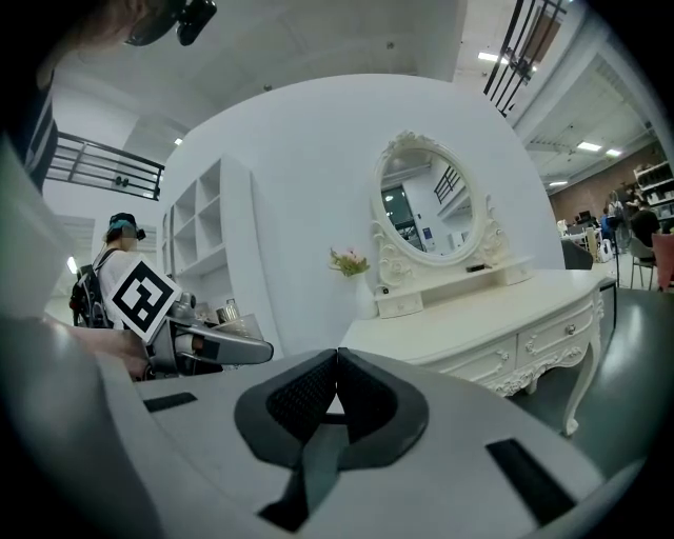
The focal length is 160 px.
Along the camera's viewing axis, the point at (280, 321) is 89.9 cm out.
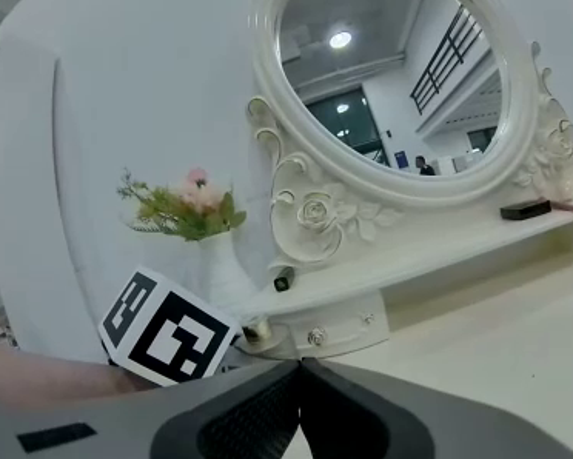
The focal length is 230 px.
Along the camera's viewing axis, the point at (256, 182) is 44.8 cm out.
